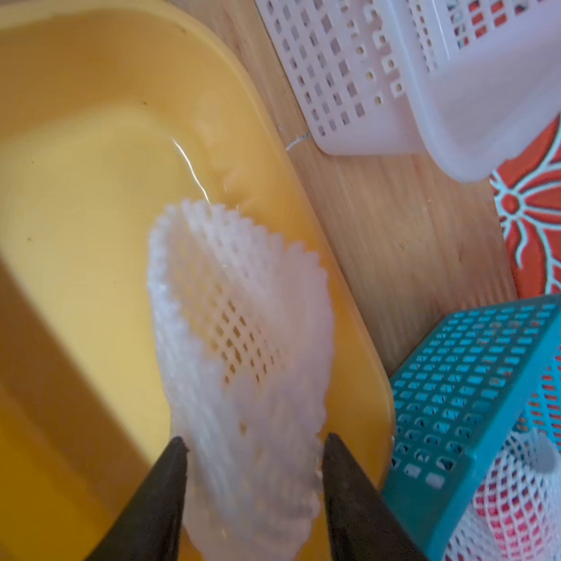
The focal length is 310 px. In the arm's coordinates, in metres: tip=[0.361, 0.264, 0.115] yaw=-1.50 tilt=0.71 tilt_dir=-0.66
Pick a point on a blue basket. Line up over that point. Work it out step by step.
Blue basket: pixel (523, 363)
Where the gripper would land: (258, 452)
Gap right in the image: about 0.173 m
Gap up in the image: about 0.007 m
Image right, in the arm's axes = (cos(yaw), sin(yaw)) = (cos(-1.50), sin(-1.50)) = (0.071, -0.997)
Image up, in the arm's axes = (-sin(yaw), cos(yaw)) = (0.997, 0.071)
Move = gap right * image right + gap up * image up = 0.173 * (0.071, -0.997) + 0.007 * (0.997, 0.071) = (0.019, -0.172) m
New position = tip + move = (0.361, 0.264) + (0.019, -0.172) = (0.380, 0.092) m
Length of the move = sqrt(0.019^2 + (-0.172)^2) = 0.173 m
Lined up already (within 0.02 m)? 0.173 >= 0.02, so no
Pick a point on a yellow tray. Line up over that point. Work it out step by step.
Yellow tray: pixel (18, 129)
Where the gripper would land: (258, 452)
Gap right in the image: about -0.073 m
Gap up in the image: about 0.110 m
Image right, in the arm's axes = (cos(yaw), sin(yaw)) = (cos(-1.50), sin(-1.50)) = (0.071, -0.997)
Image up, in the arm's axes = (-sin(yaw), cos(yaw)) = (0.997, 0.071)
Move = gap right * image right + gap up * image up = -0.073 * (0.071, -0.997) + 0.110 * (0.997, 0.071) = (0.104, 0.081) m
New position = tip + move = (0.361, 0.264) + (0.104, 0.081) = (0.465, 0.345) m
Length of the move = sqrt(0.104^2 + 0.081^2) = 0.132 m
Lined up already (within 0.02 m)? 0.132 >= 0.02, so no
